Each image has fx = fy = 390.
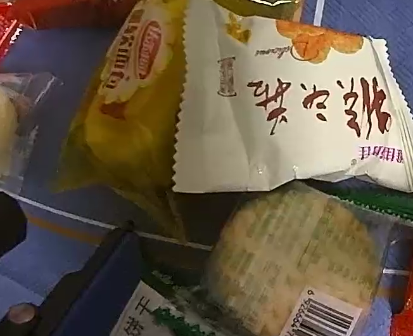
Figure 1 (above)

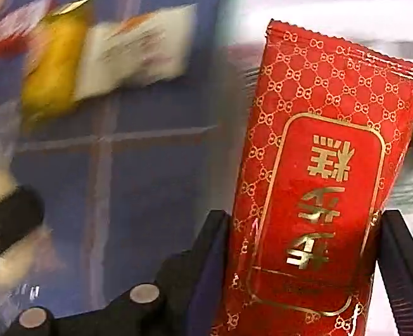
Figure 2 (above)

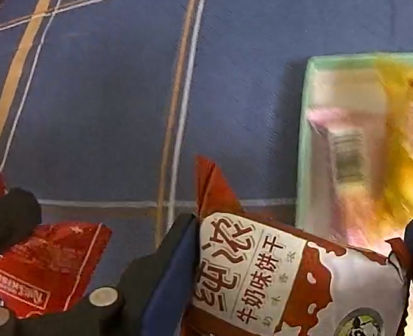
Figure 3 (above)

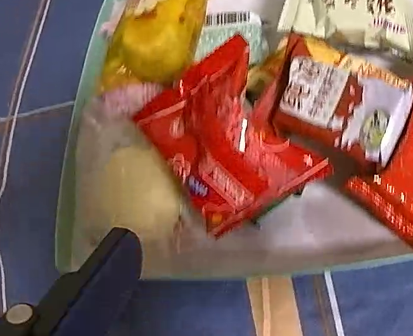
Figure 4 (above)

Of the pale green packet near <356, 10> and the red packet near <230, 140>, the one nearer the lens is the red packet.
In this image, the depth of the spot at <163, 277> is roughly 23.1 cm.
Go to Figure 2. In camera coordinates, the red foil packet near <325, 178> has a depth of 11.4 cm.
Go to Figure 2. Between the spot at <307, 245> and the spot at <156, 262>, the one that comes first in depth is the spot at <307, 245>.
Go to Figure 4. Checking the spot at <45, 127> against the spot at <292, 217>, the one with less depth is the spot at <292, 217>.
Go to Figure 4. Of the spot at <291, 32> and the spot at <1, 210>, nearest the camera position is the spot at <291, 32>.
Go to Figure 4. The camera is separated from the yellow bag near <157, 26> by 21.5 cm.
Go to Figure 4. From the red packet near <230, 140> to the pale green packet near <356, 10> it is 12.4 cm.
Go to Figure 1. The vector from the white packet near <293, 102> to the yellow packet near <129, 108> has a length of 5.4 cm.
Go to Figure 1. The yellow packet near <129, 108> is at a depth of 12.7 cm.
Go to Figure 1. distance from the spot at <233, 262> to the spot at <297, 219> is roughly 2.4 cm
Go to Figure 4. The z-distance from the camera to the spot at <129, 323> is 22.9 cm.
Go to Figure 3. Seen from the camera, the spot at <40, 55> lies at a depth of 40.3 cm.
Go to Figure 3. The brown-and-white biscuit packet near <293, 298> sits 10.0 cm from the camera.
